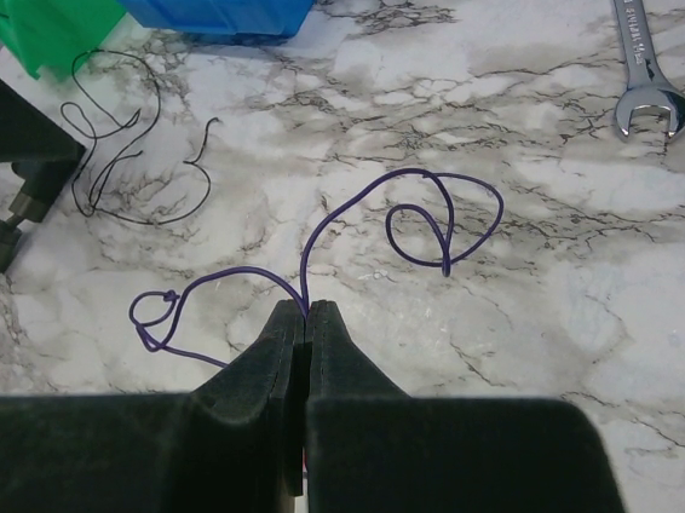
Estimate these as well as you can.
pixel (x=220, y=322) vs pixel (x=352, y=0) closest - Pixel (x=220, y=322).
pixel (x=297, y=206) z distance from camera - 281 mm.
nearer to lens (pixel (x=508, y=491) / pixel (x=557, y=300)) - Pixel (x=508, y=491).
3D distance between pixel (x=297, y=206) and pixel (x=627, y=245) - 169 mm.
